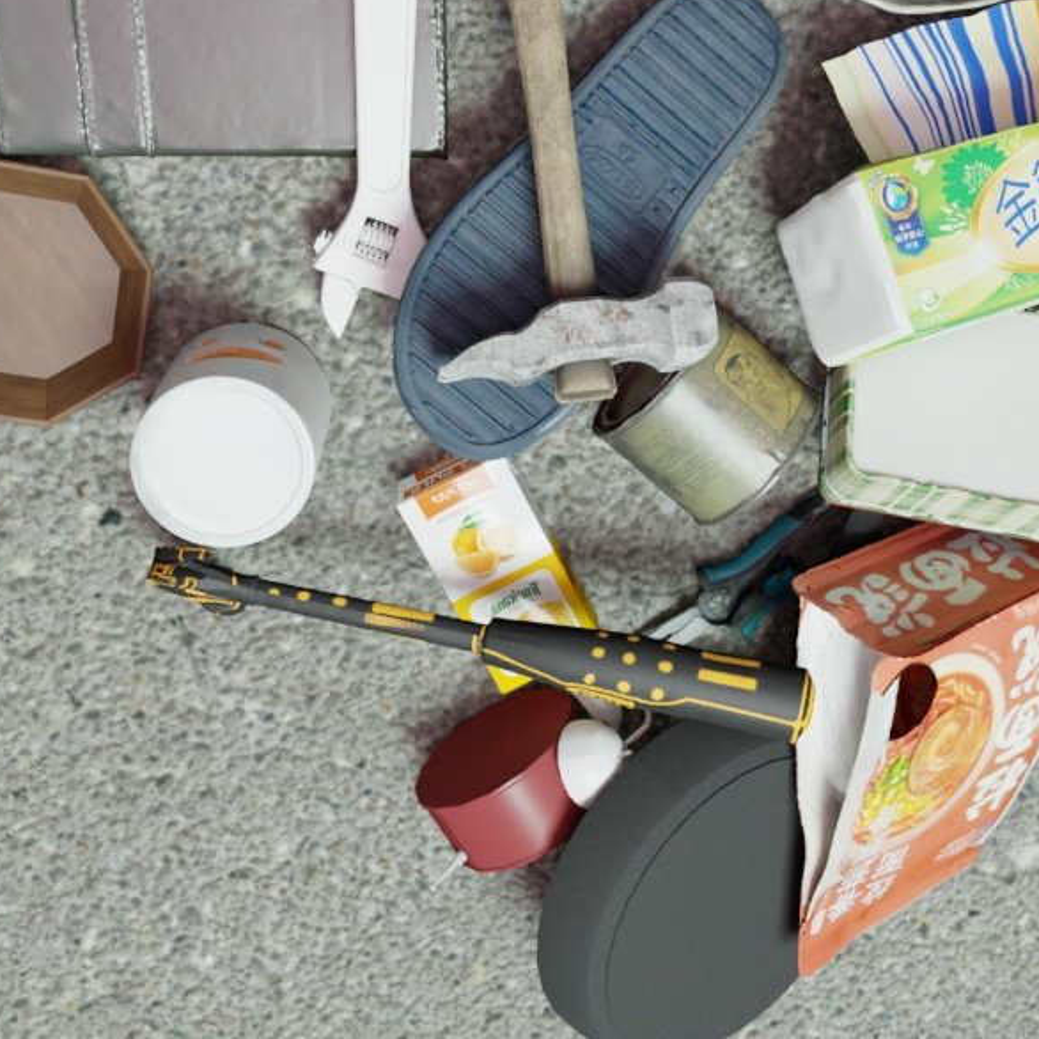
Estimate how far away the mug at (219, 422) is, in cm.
76.5
